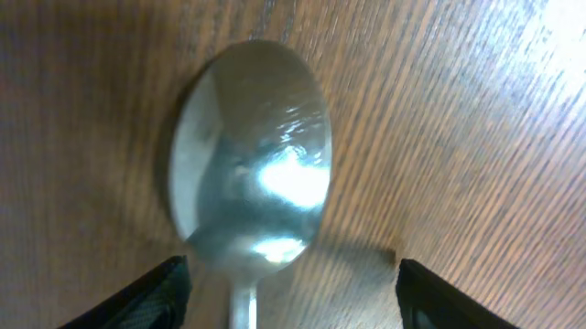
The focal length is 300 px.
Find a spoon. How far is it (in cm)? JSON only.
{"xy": [251, 151], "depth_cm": 8.2}
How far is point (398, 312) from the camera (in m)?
0.107
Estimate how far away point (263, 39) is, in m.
0.077
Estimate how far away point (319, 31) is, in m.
0.076
